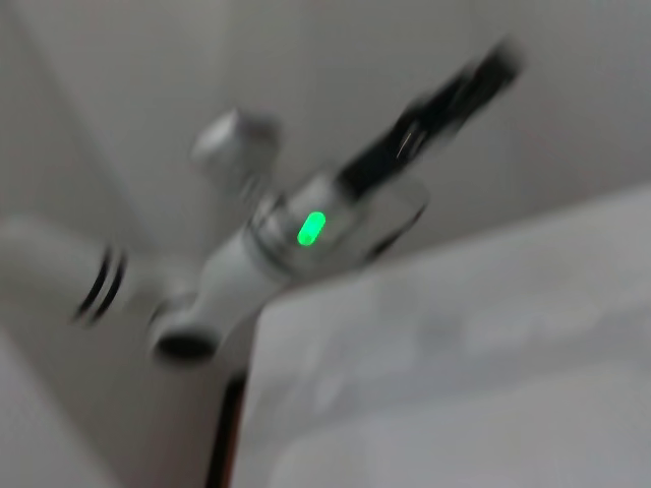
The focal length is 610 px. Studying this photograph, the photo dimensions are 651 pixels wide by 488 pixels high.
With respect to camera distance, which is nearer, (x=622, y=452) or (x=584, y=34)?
(x=622, y=452)

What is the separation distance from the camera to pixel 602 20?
2.464 feet

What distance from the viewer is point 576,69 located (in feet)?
2.631

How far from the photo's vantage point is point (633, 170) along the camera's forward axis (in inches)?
33.58

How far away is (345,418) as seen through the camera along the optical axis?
507mm

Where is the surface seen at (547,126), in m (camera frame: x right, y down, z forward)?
(0.297, -0.164, 0.856)

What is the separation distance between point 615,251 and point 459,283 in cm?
15.0

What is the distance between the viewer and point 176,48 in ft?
2.946

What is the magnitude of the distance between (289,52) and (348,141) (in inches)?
5.98

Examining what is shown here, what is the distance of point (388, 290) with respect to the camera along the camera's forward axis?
0.681 metres

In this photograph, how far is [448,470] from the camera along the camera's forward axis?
16.55 inches

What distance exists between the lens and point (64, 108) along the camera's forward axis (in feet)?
3.295

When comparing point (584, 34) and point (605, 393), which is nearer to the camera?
point (605, 393)

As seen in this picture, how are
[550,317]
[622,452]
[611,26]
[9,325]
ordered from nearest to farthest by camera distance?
[622,452] → [550,317] → [611,26] → [9,325]

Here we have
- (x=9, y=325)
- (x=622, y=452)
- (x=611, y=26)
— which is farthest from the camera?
(x=9, y=325)

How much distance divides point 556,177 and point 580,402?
526 mm

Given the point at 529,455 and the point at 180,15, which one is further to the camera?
the point at 180,15

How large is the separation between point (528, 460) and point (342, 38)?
2.021ft

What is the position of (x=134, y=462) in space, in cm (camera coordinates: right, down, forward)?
(-41.3, 45.4, 130.0)

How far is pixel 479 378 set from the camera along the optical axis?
49.6 cm

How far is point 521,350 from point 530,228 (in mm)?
222

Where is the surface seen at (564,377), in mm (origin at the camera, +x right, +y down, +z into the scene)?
(173, 99, 464)

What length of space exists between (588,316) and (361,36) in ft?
1.635
